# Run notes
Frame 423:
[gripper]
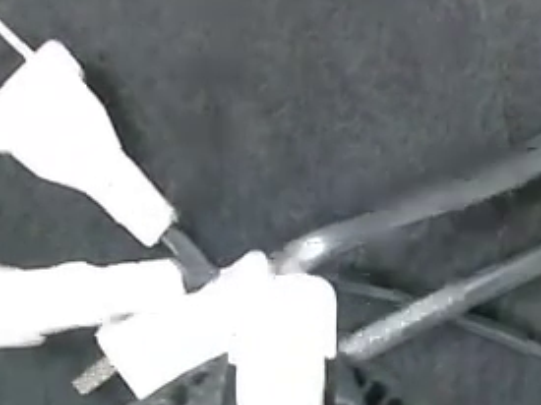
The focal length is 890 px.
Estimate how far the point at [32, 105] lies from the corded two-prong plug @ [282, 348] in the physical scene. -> About 3.4 in
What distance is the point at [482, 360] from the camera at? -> About 6.9 in
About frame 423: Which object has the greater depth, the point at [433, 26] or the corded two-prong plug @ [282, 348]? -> The point at [433, 26]
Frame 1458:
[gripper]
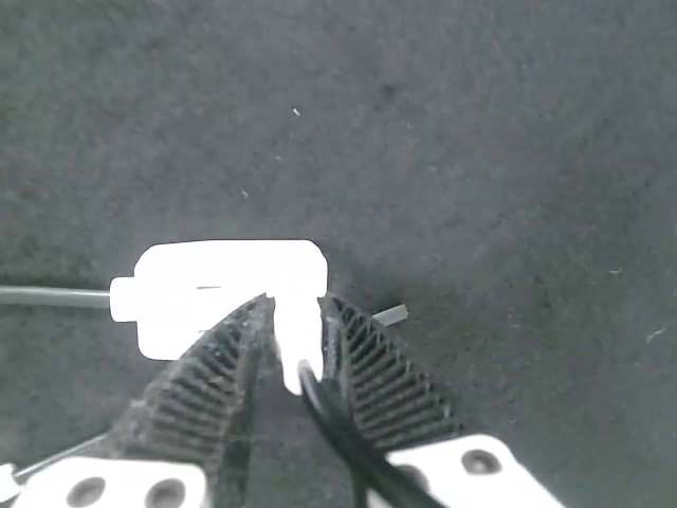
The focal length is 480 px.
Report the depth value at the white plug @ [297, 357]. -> About 4.7 in
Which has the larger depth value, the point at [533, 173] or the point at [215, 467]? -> The point at [533, 173]
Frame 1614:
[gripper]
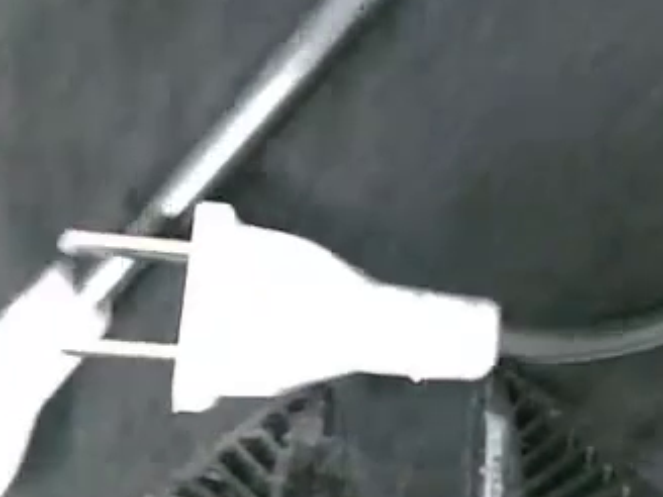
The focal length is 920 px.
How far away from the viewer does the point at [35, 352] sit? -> About 5.2 in
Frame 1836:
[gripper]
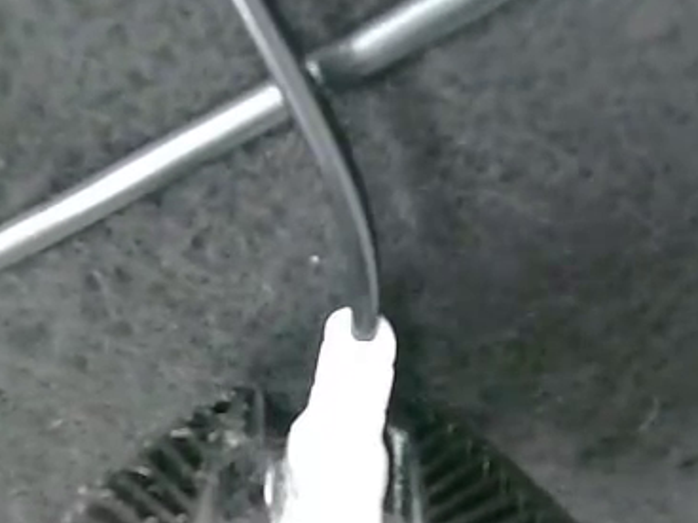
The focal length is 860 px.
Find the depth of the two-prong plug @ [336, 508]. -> About 4.3 in
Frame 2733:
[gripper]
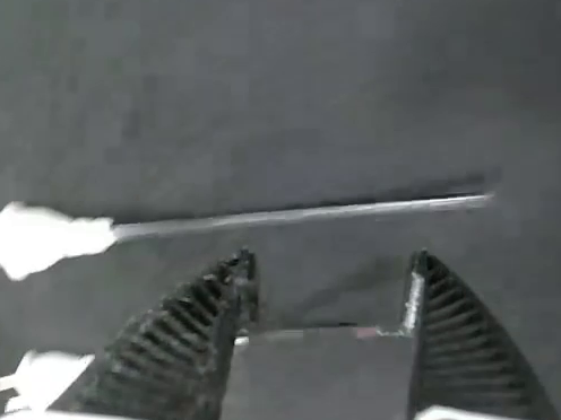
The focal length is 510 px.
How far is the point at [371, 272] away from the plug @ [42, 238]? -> About 4.8 in
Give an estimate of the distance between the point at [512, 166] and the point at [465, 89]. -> About 1.3 in
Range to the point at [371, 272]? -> About 7.7 in
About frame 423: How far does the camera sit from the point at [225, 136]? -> About 7.2 in
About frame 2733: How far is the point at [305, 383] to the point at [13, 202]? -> About 5.5 in
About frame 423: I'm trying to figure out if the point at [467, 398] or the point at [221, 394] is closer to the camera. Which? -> The point at [221, 394]
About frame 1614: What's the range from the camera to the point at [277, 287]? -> About 4.5 in
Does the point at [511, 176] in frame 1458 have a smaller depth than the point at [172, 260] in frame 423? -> Yes
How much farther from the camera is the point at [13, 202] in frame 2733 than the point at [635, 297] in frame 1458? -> 1.1 in
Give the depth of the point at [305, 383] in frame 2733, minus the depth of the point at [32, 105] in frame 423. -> 2.0 in
